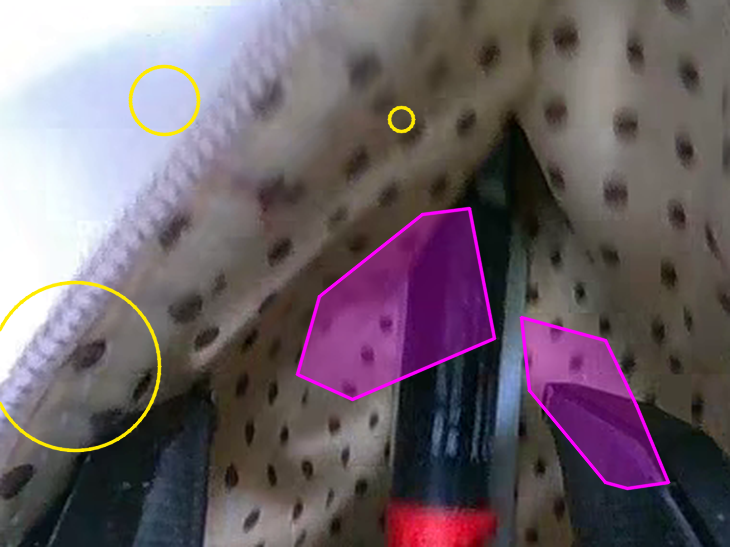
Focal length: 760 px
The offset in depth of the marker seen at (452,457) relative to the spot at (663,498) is 0.044m.
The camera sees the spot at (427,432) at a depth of 0.113m.
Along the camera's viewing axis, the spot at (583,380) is 0.122m out.
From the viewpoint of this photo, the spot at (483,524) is 0.113m away.
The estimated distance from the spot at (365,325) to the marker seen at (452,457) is 0.027m.
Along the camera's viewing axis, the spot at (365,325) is 0.126m out.
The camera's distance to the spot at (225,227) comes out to 0.071m.
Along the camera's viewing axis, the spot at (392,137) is 0.083m out.
